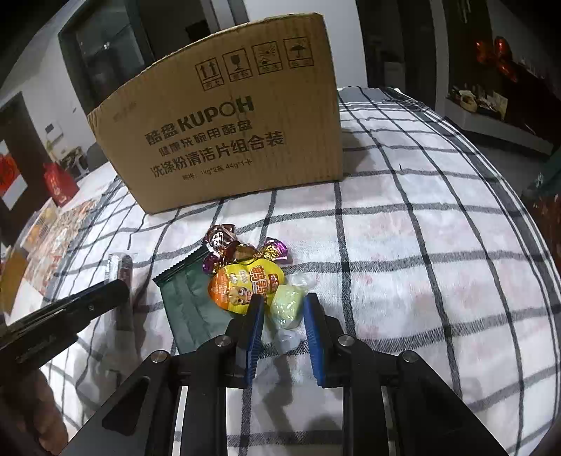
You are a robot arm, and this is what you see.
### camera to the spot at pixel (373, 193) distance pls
Roughly 6.9in from the viewpoint.

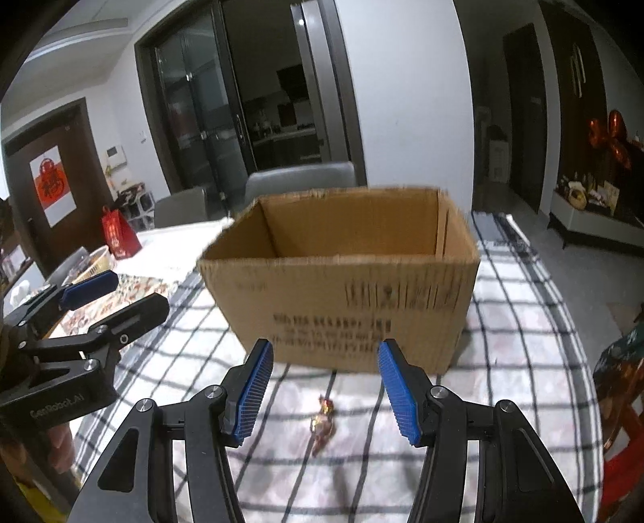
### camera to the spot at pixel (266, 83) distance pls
Roughly 106.2in from the viewpoint.

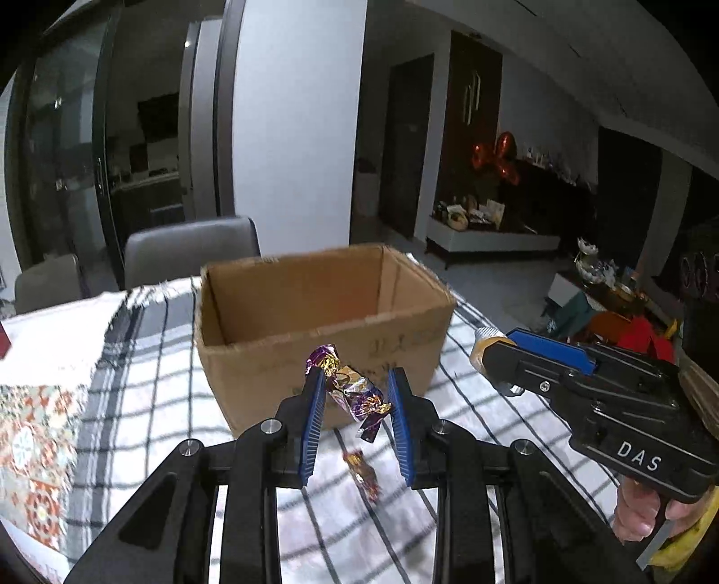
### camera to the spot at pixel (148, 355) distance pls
Roughly 13.6in from the viewpoint.

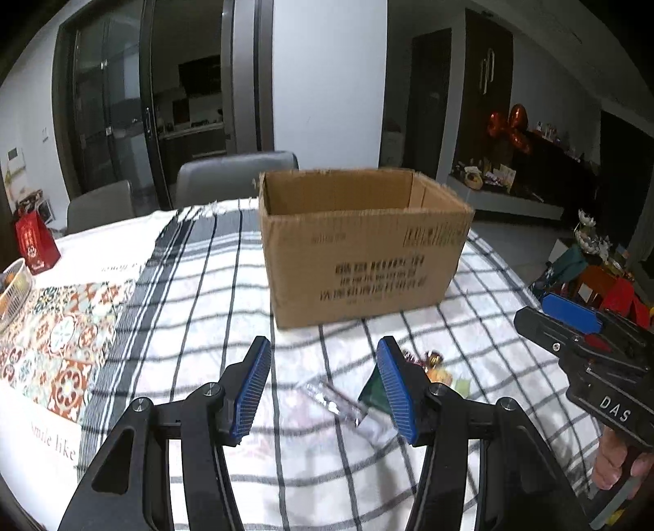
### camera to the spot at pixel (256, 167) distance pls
Roughly 25.0in from the viewpoint.

